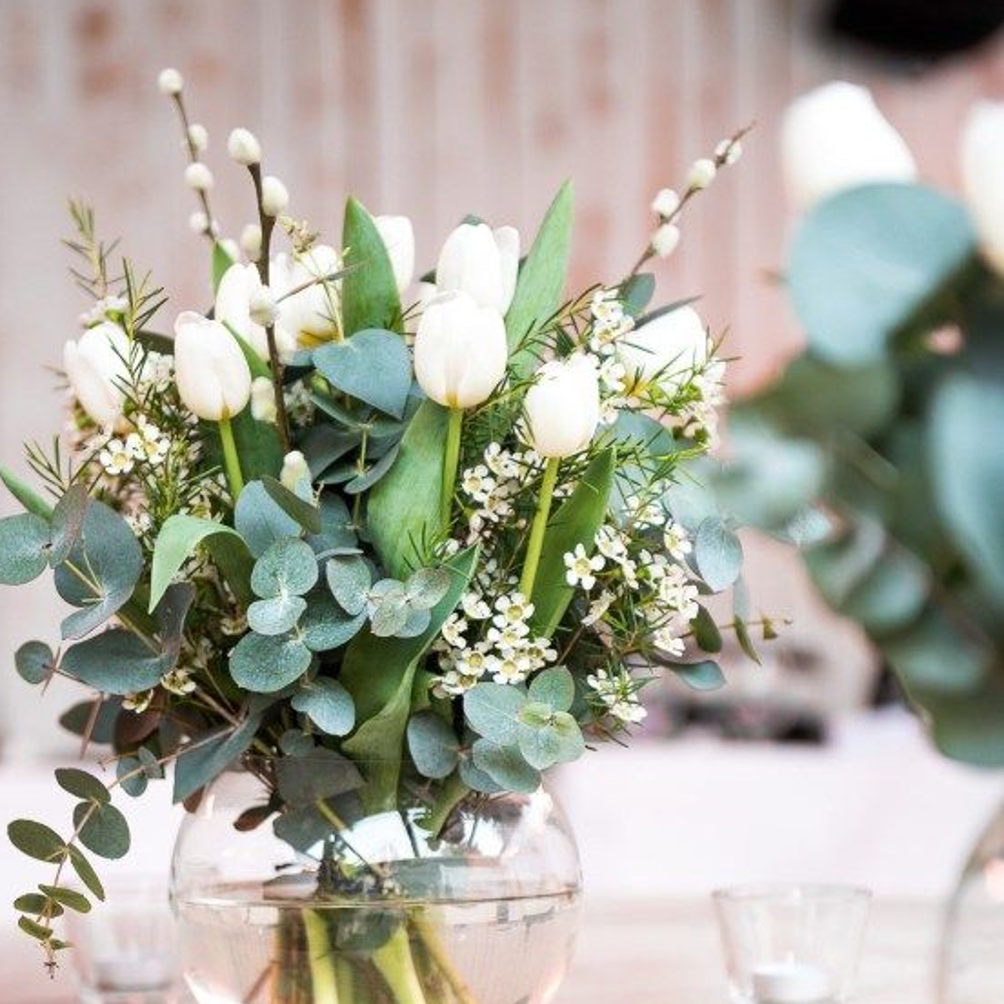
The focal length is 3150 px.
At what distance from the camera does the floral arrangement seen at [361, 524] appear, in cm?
134.9
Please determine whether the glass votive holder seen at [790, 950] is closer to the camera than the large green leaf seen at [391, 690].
no
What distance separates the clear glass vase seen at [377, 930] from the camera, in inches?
53.1
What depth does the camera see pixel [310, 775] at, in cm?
133.7
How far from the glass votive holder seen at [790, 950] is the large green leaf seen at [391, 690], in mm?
305
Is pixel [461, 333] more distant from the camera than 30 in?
yes
